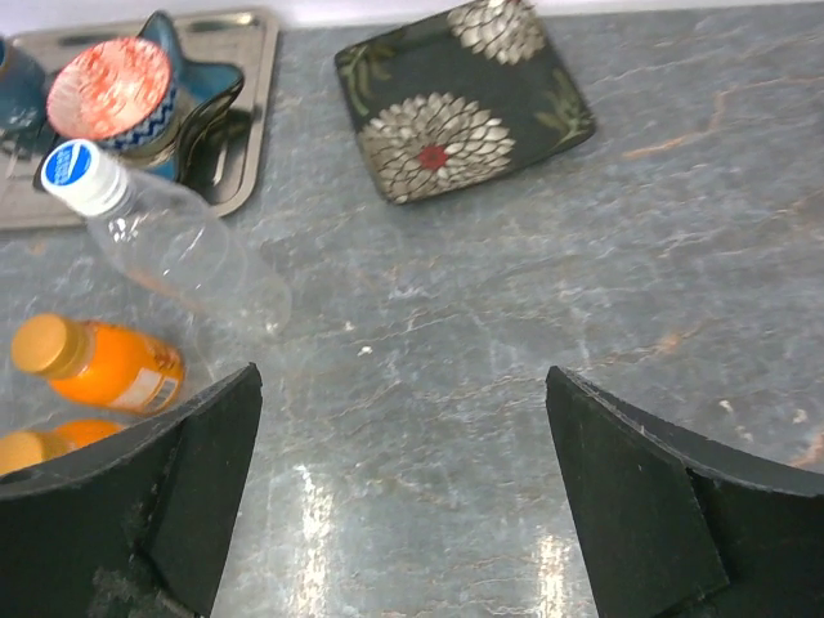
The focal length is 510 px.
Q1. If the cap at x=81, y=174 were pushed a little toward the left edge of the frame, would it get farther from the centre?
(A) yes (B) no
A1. A

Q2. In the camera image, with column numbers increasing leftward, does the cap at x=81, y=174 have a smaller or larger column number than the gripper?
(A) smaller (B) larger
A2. B

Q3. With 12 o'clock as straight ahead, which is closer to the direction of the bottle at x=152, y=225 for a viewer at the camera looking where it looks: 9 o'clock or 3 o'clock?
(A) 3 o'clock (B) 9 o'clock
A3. B

